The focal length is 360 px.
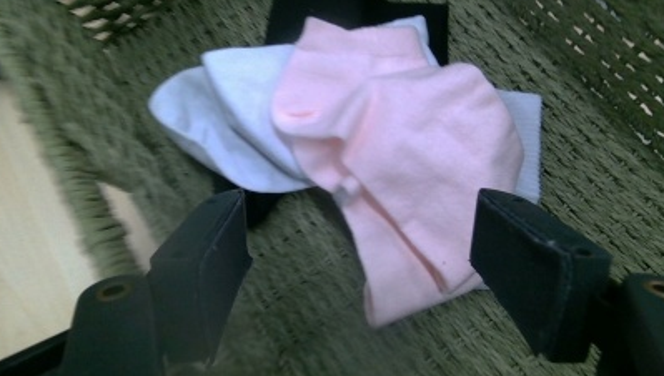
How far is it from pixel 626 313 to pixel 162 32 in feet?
0.93

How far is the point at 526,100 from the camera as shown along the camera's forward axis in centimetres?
21.3

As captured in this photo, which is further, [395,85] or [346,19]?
[346,19]

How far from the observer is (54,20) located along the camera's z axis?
186 mm

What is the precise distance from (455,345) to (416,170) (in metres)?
0.10

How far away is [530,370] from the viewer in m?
0.19

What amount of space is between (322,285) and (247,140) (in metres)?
0.09

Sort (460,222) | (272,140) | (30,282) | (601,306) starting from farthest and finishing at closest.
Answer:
(30,282)
(272,140)
(460,222)
(601,306)

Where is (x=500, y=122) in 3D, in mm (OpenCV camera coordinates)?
(81, -32, 174)

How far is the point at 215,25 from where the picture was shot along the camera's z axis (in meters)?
0.25

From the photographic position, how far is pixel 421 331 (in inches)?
7.66

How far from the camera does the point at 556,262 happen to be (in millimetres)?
69

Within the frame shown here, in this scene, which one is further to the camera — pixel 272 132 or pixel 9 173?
pixel 9 173

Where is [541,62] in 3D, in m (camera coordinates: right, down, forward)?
(0.132, -0.079, 0.228)

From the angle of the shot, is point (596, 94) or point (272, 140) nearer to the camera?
point (272, 140)

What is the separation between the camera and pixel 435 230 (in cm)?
17.0

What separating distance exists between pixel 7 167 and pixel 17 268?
7.0cm

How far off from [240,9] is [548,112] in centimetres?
21.3

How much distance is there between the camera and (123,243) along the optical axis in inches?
4.26

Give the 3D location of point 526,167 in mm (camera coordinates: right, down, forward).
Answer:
(107, -11, 200)

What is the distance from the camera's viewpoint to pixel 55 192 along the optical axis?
23.2 centimetres

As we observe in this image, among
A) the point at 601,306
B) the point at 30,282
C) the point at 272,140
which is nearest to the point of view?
the point at 601,306

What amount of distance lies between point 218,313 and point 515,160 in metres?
0.16
